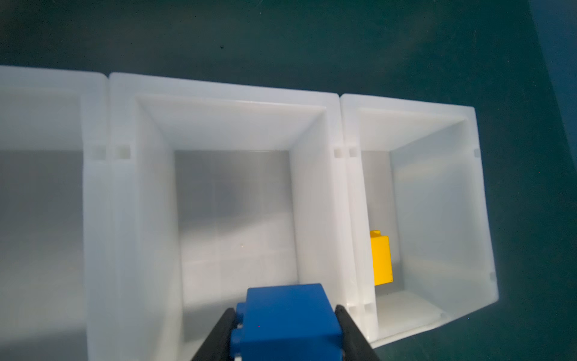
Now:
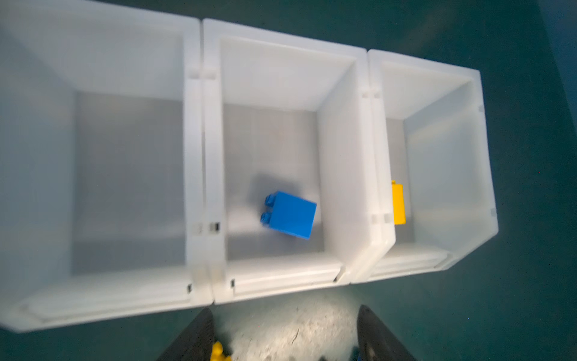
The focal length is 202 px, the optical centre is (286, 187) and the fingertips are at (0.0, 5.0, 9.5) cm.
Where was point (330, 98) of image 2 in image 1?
[302, 141]
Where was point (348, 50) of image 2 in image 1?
[315, 97]
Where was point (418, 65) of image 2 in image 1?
[403, 108]
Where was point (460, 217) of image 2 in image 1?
[455, 275]
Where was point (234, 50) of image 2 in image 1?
[162, 107]
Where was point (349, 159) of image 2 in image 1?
[323, 227]
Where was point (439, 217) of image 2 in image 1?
[432, 269]
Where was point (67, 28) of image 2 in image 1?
out of view
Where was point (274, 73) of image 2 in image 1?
[225, 124]
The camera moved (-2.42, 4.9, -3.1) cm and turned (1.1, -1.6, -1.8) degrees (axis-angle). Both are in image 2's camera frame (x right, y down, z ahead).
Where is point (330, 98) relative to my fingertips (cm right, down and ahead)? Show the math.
Same point in image 1: (302, 141)
Lens distortion: small
Corrected for the turn = (302, 141) rotated by (-1.1, 1.6, 1.8) degrees = (309, 146)
Parallax in y = 146 - 98 = 48 px
Pixels from centre = 146 - 187 = -41 px
Depth = (focal length · move down - pixels from centre · move ahead) / parallax = (202 · 4.9 - (-41) · (-3.1)) / 48 = (989.8 - 127.1) / 48 = 862.7 / 48 = 18.0 cm
Right of the camera ≈ 4.0 cm
Down from the camera ≈ -7.4 cm
Offset = (right, down, depth) - fingertips = (4.0, -7.4, 18.0) - (0.0, 5.0, 9.5) = (4.0, -12.4, 8.5) cm
Between the fingers? no
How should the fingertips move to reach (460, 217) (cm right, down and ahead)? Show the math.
Same point in image 1: (455, 275)
Lens distortion: small
Corrected for the turn = (455, 275) rotated by (-1.1, 1.6, 1.8) degrees = (463, 287)
Parallax in y = 287 - 217 = 70 px
Pixels from centre = 287 - 187 = 100 px
Depth = (focal length · move down - pixels from centre · move ahead) / parallax = (202 · 4.9 - 100 · (-3.1)) / 70 = (989.8 - (-310)) / 70 = 1299.8 / 70 = 18.6 cm
Right of the camera ≈ 16.1 cm
Down from the camera ≈ 2.6 cm
Offset = (right, down, depth) - fingertips = (16.1, 2.6, 18.6) - (0.0, 5.0, 9.5) = (16.1, -2.4, 9.1) cm
Between the fingers? no
